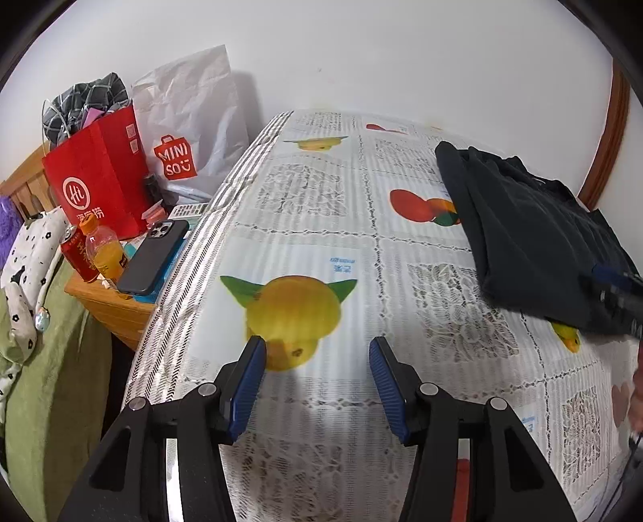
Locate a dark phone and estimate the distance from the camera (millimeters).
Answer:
(154, 256), 301 millimeters

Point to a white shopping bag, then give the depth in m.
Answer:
(192, 120), 0.336 m

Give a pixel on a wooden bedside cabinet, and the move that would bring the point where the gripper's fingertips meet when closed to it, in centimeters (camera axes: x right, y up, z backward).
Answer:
(116, 308), offset (-36.8, -2.1, -20.9)

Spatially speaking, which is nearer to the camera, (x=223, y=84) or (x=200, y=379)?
(x=200, y=379)

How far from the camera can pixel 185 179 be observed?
42.5 cm

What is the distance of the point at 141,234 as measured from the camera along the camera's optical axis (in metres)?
0.426

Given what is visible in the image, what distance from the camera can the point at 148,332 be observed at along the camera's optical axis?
0.411ft

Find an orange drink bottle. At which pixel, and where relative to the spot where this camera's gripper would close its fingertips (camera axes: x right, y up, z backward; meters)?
(106, 253), offset (-0.315, 0.071, -0.136)

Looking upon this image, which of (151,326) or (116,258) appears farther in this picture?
(116,258)

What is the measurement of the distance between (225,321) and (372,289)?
0.093 m

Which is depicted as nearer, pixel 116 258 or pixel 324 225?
pixel 324 225

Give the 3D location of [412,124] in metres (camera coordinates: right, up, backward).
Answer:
(0.197, 0.320, -0.416)

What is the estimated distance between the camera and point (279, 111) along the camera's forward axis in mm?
441

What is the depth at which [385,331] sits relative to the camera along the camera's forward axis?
13.7 centimetres

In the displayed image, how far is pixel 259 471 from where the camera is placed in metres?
0.085

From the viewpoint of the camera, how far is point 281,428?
10.0 centimetres

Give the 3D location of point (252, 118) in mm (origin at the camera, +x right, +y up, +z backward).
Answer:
(-144, 355, -454)

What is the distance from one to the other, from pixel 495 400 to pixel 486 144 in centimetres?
62.2

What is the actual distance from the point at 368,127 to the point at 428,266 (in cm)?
32.2

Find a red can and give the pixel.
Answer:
[78,256]

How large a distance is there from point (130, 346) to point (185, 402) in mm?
666

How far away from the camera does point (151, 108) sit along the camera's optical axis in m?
0.287

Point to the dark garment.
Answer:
(535, 244)
